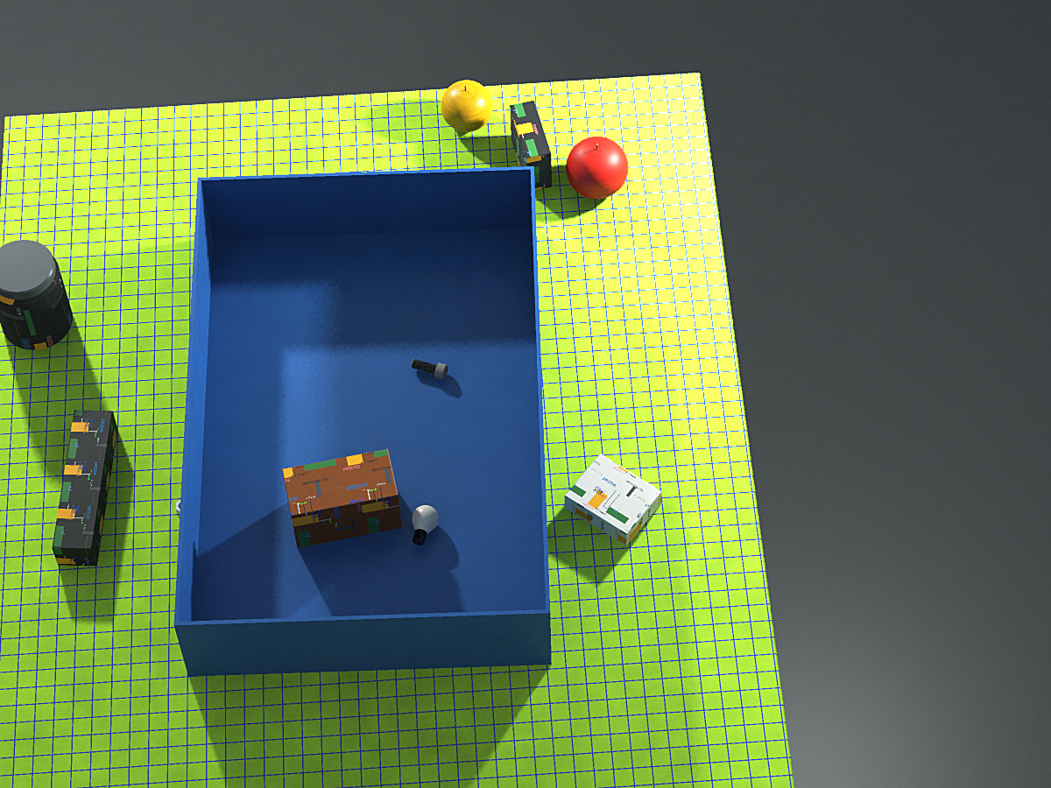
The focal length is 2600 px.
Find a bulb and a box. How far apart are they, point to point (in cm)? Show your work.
Bulb: at (424, 523), depth ≈ 292.7 cm
Box: at (85, 488), depth ≈ 294.7 cm
Gap across the image ≈ 38.7 cm
Depth gap = 294.7 − 292.7 = 2.0 cm
Straight-line distance = √(gap across the image² + depth gap²) = √(38.7² + 2.0²) = 38.8 cm
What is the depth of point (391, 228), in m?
3.17
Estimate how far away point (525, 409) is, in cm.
303.8
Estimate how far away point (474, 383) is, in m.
3.06
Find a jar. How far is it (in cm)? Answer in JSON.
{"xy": [32, 296], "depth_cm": 301.2}
